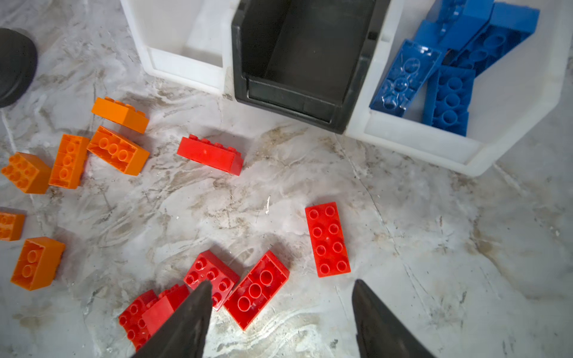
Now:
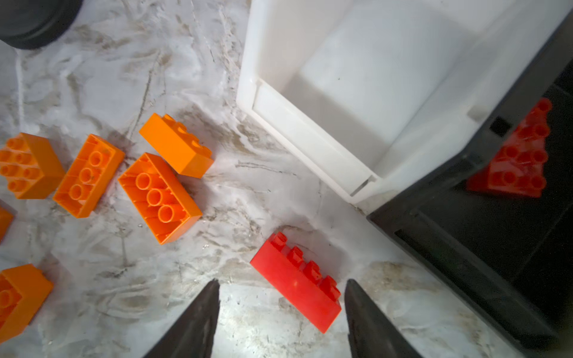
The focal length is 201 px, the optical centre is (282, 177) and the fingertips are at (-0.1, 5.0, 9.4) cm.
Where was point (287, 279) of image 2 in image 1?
[200, 152]
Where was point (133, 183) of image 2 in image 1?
[97, 146]
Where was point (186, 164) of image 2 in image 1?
[125, 116]
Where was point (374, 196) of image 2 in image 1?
[225, 79]
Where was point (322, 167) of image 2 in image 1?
[201, 81]
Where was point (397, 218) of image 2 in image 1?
[243, 87]
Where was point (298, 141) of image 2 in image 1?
[184, 73]
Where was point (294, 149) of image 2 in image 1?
[186, 80]
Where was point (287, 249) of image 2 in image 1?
[201, 141]
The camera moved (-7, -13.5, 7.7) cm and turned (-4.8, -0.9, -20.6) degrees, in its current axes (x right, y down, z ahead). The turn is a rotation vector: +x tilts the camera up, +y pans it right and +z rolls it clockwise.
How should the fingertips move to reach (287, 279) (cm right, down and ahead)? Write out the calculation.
Match in image 1: (200, 152)
Lens distortion: small
With the camera's turn undone = (200, 152) rotated by (4.8, 0.9, 20.6) degrees = (219, 108)
Shift in y = 108 − 279 = -171 px
Pixels from centre = 108 − 177 = -69 px
Depth = (focal length × move down − pixels from centre × move ahead) ÷ shift = (201 × (-13.5) − (-69) × 7.7) ÷ (-171) = (-2713.5 − (-531.3)) ÷ (-171) = -2182.2 ÷ (-171) = 12.8 cm
Right of the camera ≈ 0.3 cm
Down from the camera ≈ 6.1 cm
From the fingertips = (right, down, depth) − fingertips = (0.3, 6.1, 12.8) − (-0.1, 5.0, 9.4) = (0.4, 1.1, 3.4) cm
Between the fingers? no
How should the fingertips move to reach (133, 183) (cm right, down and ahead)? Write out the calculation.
Match in image 1: (97, 146)
Lens distortion: small
With the camera's turn undone = (97, 146) rotated by (4.8, 0.9, 20.6) degrees = (123, 65)
Shift in y = 65 − 183 = -118 px
Pixels from centre = 65 − 177 = -112 px
Depth = (focal length × move down − pixels from centre × move ahead) ÷ shift = (201 × (-13.5) − (-112) × 7.7) ÷ (-118) = (-2713.5 − (-862.4)) ÷ (-118) = -1851.1 ÷ (-118) = 15.7 cm
Right of the camera = (x − centre x) × depth ÷ focal length = (133 − 282) × 15.7 ÷ 201 = -11.6 cm
Down from the camera = (y − centre y) × depth ÷ focal length = (183 − 177) × 15.7 ÷ 201 = 0.5 cm
From the fingertips = (right, down, depth) − fingertips = (-11.6, 0.5, 15.7) − (-0.1, 5.0, 9.4) = (-11.5, -4.5, 6.3) cm
Between the fingers? no
